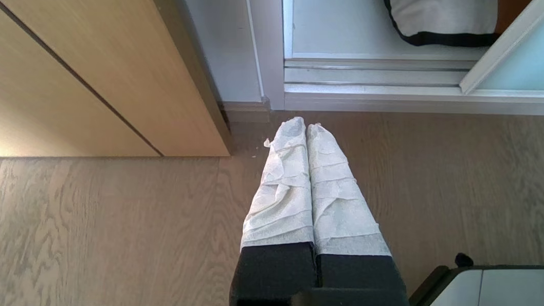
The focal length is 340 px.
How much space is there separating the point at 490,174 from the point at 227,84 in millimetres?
619

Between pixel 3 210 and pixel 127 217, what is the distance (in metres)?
0.298

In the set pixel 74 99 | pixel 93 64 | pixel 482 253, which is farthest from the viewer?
pixel 482 253

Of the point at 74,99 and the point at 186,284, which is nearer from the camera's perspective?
the point at 74,99

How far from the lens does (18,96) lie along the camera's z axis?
51.2 cm

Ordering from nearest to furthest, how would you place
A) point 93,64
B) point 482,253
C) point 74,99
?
point 93,64 < point 74,99 < point 482,253

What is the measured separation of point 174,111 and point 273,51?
208mm

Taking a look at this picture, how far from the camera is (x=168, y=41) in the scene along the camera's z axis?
0.384 meters

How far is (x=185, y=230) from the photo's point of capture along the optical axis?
73.9 centimetres

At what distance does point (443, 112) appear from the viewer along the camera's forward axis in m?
0.808

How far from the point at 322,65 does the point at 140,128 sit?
0.429 meters

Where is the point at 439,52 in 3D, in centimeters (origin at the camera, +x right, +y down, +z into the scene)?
(39.3, -23.6, 77.7)

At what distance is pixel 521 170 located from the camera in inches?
29.77

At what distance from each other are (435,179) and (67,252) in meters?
0.835

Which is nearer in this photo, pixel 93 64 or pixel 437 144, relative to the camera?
pixel 93 64

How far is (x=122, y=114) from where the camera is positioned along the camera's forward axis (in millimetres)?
565

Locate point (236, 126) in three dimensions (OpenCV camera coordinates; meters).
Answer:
(-0.087, -0.065, 0.819)

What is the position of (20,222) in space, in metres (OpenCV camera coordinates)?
(-0.573, 0.159, 0.759)

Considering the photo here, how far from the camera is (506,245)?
703 mm

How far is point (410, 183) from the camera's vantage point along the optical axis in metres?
0.756

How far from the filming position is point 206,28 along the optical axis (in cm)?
52.9

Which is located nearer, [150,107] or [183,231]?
[150,107]

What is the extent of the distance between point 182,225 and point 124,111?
30.0cm
